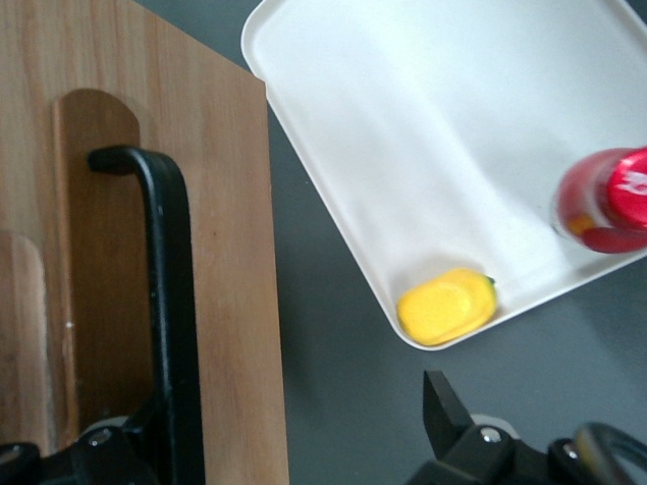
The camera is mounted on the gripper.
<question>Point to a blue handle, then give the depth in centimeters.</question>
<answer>Not in the image</answer>
